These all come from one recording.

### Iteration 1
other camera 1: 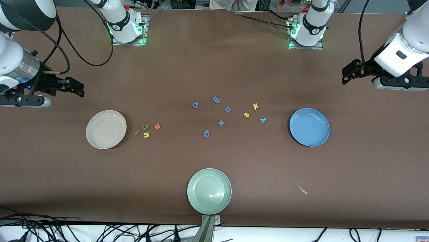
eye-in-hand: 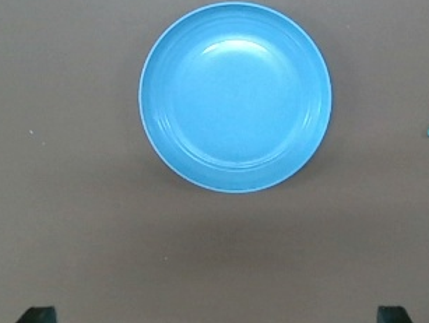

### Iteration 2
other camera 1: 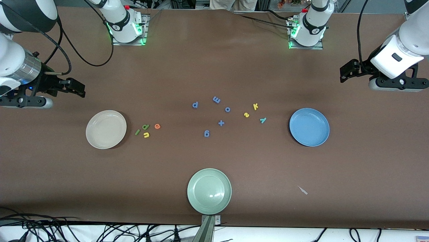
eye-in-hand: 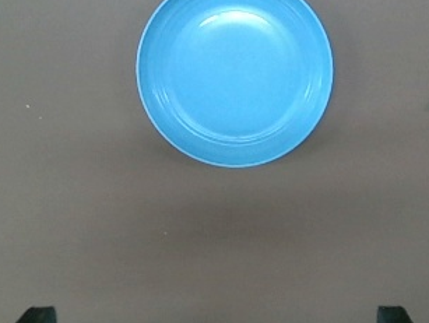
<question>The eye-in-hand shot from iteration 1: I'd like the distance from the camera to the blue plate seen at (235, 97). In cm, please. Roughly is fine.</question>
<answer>I'd say 57 cm.</answer>
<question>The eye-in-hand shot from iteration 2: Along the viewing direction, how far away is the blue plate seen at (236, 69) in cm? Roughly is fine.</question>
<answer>About 56 cm from the camera.</answer>
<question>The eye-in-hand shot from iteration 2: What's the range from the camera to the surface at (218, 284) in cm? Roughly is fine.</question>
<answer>63 cm or so.</answer>
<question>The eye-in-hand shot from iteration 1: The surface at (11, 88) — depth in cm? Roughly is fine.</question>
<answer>It's roughly 59 cm from the lens.</answer>
